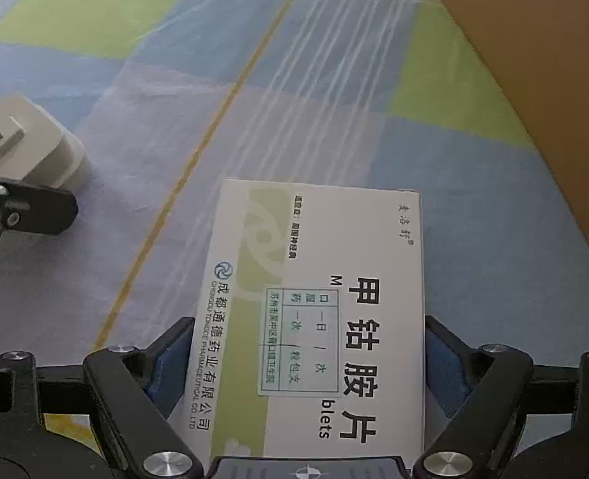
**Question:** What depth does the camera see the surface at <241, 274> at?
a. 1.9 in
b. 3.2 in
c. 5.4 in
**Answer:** c.

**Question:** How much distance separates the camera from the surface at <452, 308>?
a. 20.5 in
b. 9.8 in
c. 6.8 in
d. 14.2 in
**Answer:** c.

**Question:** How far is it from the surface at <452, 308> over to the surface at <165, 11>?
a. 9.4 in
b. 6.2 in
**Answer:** a.

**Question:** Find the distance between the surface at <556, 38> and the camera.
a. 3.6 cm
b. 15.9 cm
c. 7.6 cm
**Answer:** b.

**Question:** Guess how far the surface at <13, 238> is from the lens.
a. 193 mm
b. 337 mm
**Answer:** a.

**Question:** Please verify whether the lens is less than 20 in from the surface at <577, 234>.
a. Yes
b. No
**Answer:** a.

